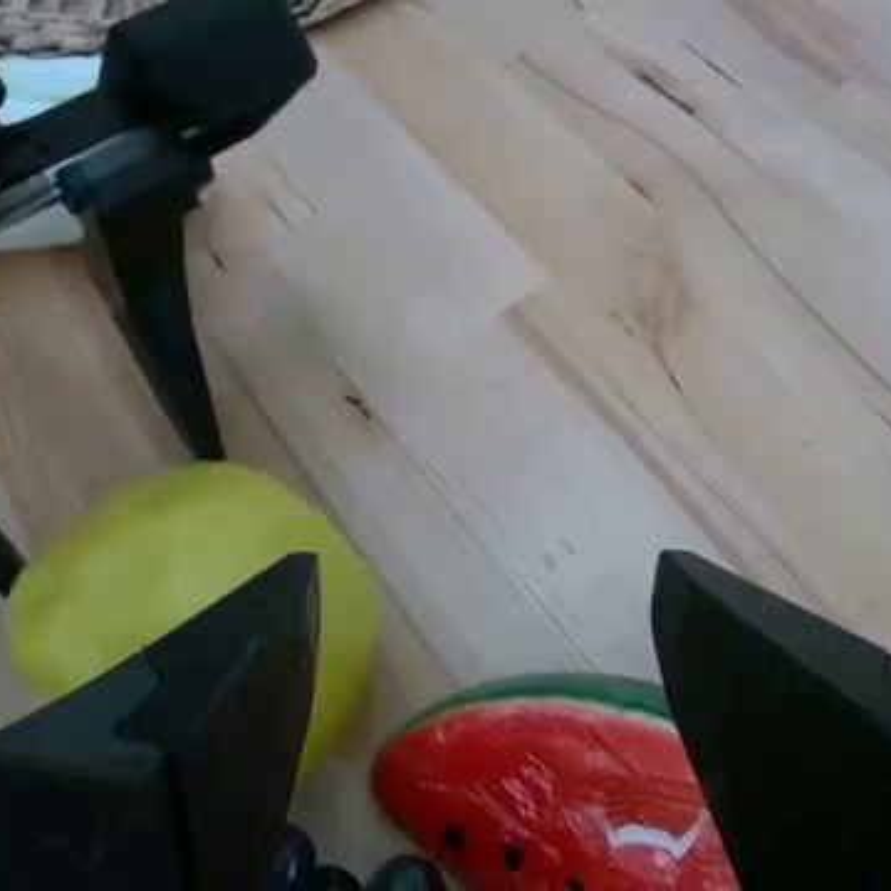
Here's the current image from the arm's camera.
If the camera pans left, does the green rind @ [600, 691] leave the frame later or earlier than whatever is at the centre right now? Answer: earlier
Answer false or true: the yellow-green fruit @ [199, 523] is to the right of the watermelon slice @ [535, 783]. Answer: false
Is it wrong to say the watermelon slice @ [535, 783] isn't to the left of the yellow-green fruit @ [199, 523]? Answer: no
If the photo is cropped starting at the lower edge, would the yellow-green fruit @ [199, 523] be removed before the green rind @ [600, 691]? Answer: no
